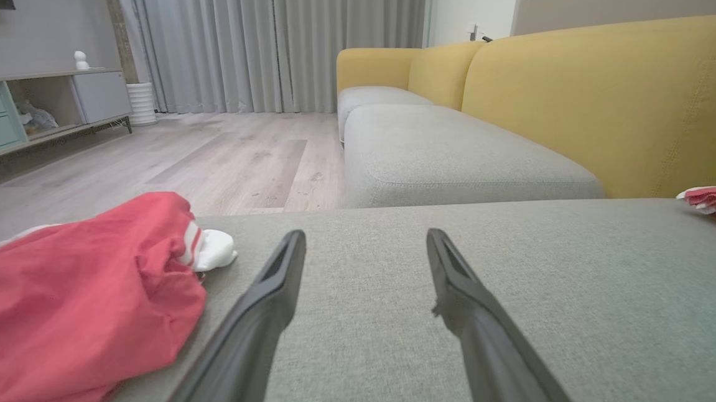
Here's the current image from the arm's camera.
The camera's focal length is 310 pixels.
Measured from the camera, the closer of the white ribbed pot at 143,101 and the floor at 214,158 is the floor.
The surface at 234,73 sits 3.4 m from the camera.
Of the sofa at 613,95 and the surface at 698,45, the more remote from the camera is the sofa at 613,95.
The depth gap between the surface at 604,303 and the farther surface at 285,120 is 2.9 m.
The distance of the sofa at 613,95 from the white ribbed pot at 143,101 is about 3.3 m.
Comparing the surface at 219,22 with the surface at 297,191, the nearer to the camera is the surface at 297,191.
